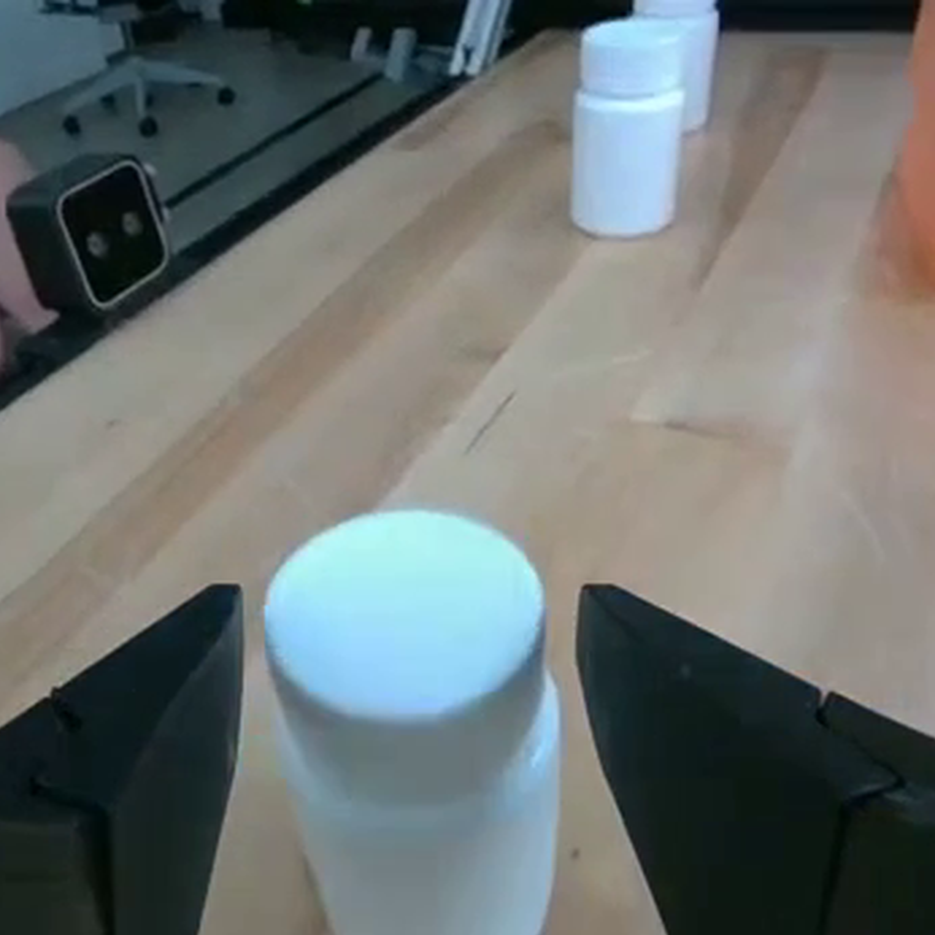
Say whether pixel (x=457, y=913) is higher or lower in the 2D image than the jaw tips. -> lower
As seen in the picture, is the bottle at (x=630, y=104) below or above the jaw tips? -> above
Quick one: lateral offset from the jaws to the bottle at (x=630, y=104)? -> right 9.0 cm
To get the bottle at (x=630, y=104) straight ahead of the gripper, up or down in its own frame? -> up
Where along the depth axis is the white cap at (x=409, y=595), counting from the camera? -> 10.8 cm
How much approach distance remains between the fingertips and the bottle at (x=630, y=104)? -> 23.9 cm
